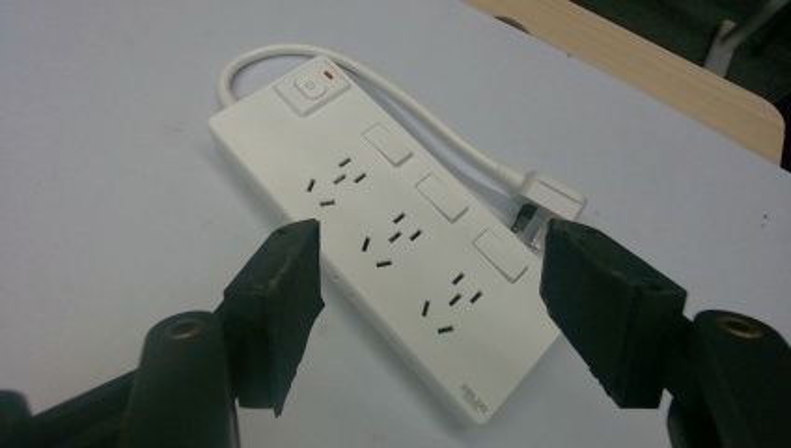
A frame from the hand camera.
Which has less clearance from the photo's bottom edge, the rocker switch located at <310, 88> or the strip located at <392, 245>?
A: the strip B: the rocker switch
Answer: A
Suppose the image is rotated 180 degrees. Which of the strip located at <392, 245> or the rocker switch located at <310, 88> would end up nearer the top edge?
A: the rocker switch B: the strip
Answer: B
